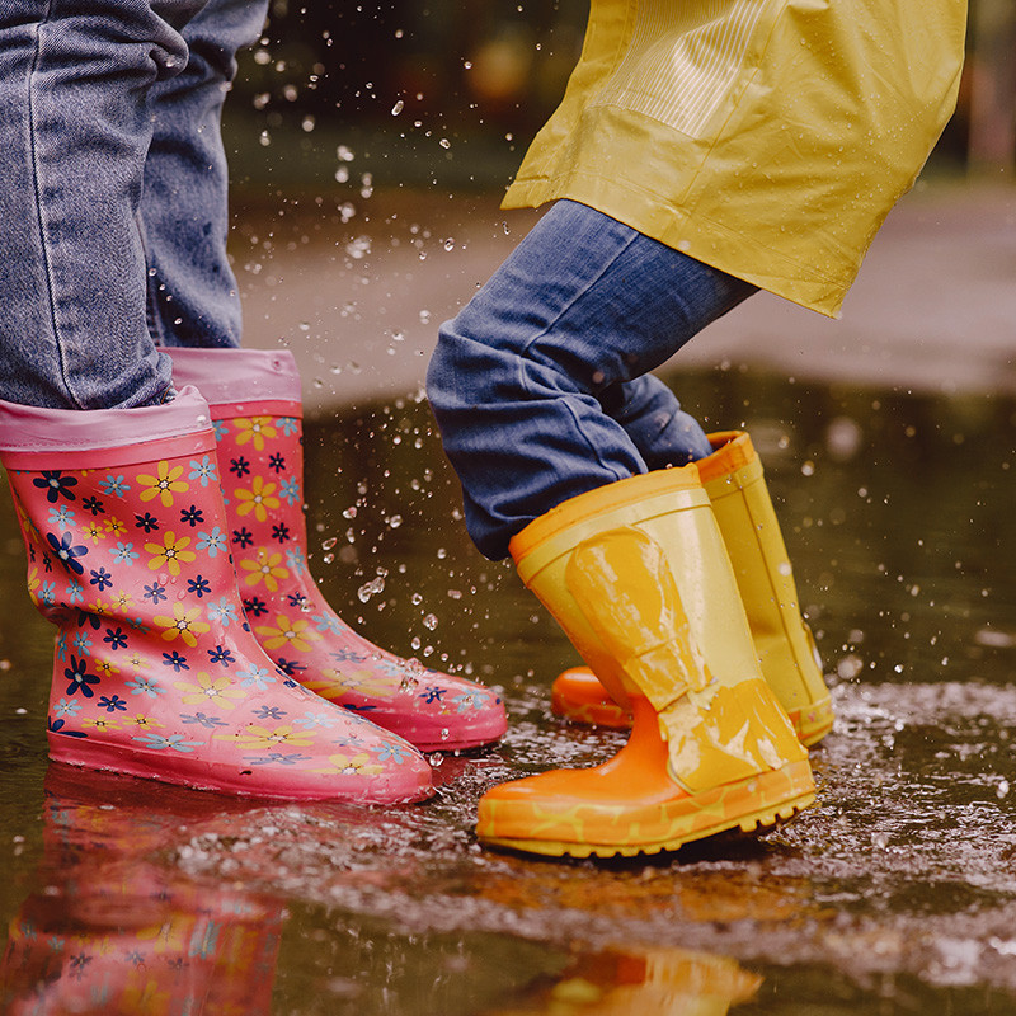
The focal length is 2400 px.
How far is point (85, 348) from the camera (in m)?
1.27
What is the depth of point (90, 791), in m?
1.27
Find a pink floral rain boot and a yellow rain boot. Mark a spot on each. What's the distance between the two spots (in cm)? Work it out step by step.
Pink floral rain boot: at (285, 573), depth ≈ 143.3 cm
Yellow rain boot: at (655, 672), depth ≈ 121.5 cm
Gap in the image plane ≈ 21.2 cm
Depth gap = 143.3 - 121.5 = 21.8 cm
Straight-line distance = √(gap in the image plane² + depth gap²) = √(21.2² + 21.8²) = 30.4 cm
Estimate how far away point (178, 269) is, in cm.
144.1
